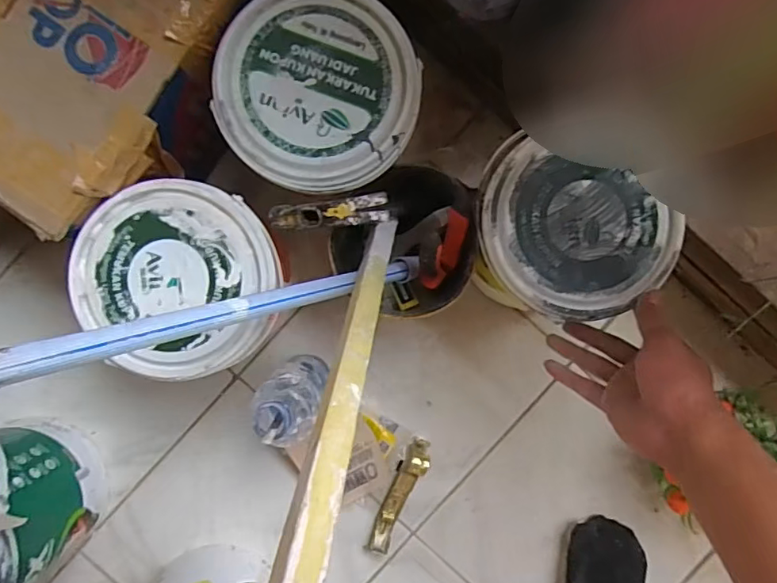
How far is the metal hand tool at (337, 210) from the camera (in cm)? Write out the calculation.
Edges: (269, 222), (388, 206)
Actual size across the line of sight ~ 10.4 cm
Size in pixels = sqrt((388 - 269)**2 + (222 - 206)**2) = 120 px
Focal length ~ 540 px
Depth = focal length * actual size / size in pixels = 540 * 10.4 / 120 = 46.8 cm
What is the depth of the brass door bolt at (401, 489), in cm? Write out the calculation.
Edges: (426, 439), (371, 551)
Actual size across the line of sight ~ 15.6 cm
Size in pixels = sqrt((426 - 371)**2 + (551 - 439)**2) = 125 px
Depth = focal length * actual size / size in pixels = 540 * 15.6 / 125 = 67.4 cm
